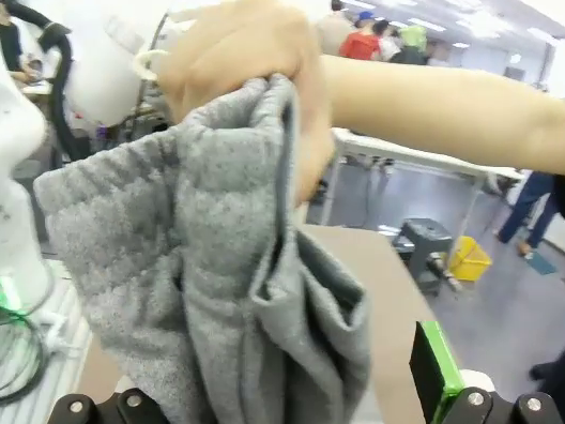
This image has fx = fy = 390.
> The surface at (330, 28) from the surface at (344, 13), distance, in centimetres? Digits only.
31
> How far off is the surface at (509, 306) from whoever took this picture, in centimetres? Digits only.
223
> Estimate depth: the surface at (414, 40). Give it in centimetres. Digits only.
356
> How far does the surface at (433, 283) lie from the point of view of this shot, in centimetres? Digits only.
222
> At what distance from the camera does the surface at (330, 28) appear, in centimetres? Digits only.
377
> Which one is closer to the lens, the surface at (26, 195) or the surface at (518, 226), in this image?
surface at (26, 195)
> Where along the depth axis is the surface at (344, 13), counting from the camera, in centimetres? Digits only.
385
